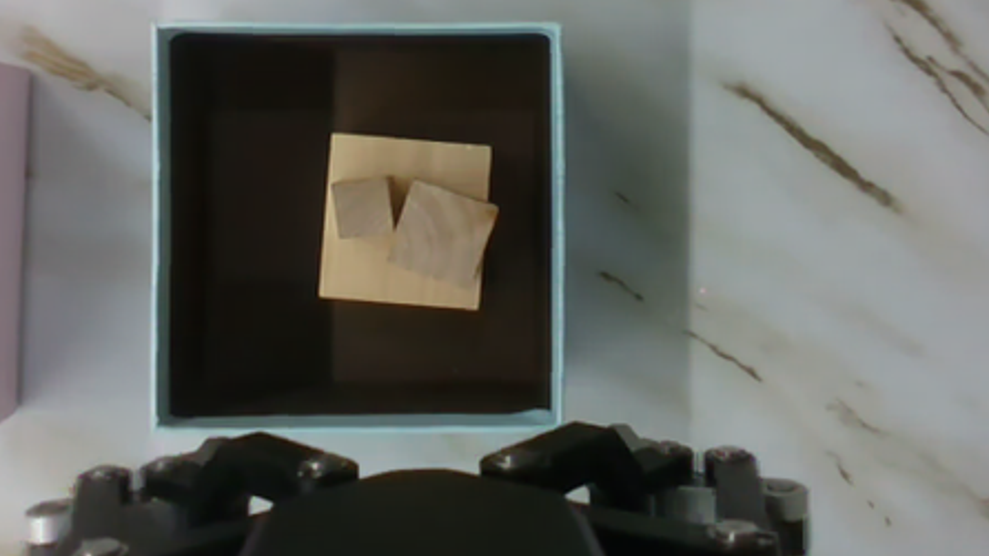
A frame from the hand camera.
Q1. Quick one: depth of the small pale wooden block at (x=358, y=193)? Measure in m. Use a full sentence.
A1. Relative to the camera, the small pale wooden block at (x=358, y=193) sits at a depth of 0.347m.

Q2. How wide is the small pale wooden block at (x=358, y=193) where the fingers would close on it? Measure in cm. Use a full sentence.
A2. A gripper closing on the small pale wooden block at (x=358, y=193) needs an opening of about 2.0cm.

